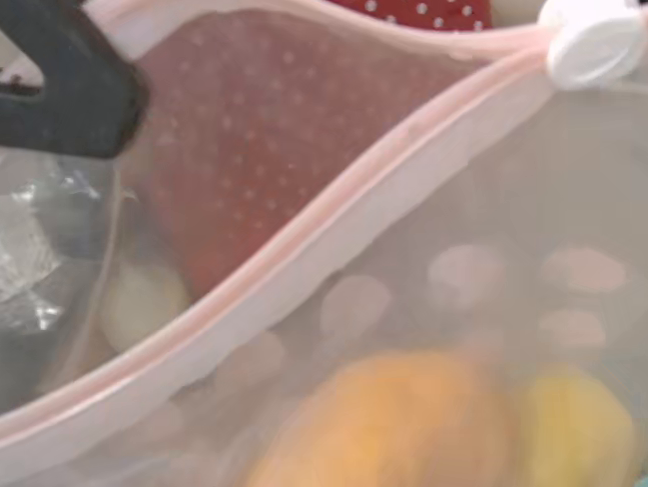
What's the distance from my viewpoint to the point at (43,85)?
13.5 centimetres

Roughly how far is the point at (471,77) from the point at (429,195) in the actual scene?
2.4 centimetres

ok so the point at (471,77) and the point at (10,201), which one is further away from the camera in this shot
the point at (10,201)

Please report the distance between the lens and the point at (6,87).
13.7 centimetres

